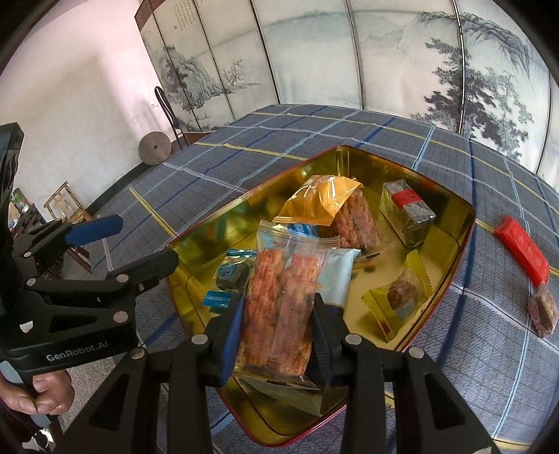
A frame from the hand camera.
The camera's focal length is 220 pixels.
Calculate the distance from the orange bag @ (325,203) to pixel (222,222). Give it in millimeters.
102mm.
Point to a yellow-wrapped snack.
(402,297)
